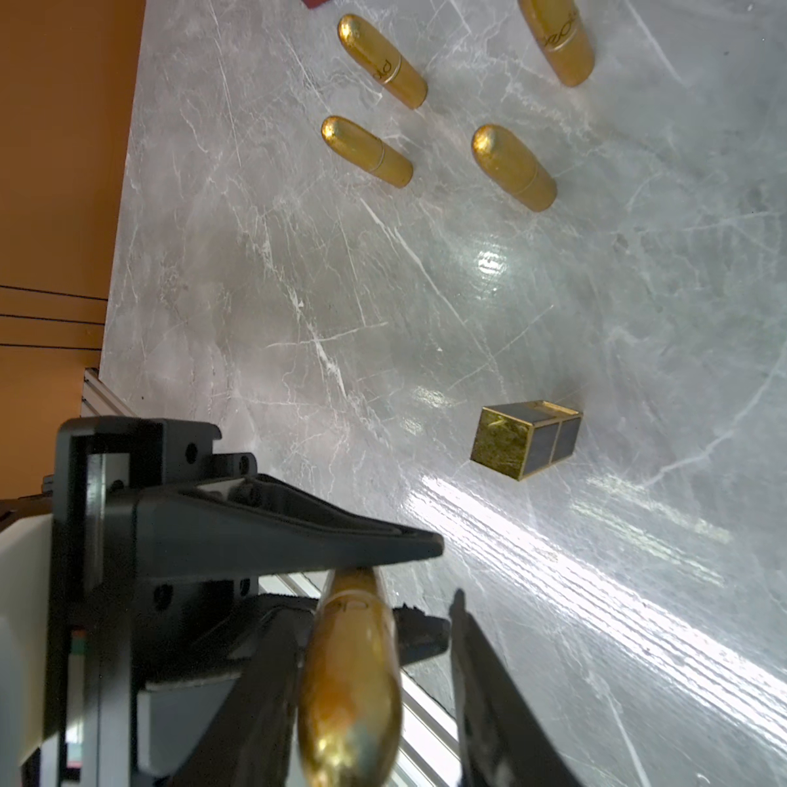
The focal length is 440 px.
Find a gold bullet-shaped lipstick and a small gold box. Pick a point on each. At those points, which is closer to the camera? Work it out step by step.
Gold bullet-shaped lipstick: pixel (350, 681), depth: about 7.7 cm
Small gold box: pixel (524, 440), depth: about 17.4 cm
Depths: 7.7 < 17.4
Closer to the camera: gold bullet-shaped lipstick
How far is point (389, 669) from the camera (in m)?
0.082
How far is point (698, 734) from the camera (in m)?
0.199
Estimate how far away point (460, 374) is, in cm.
27.5
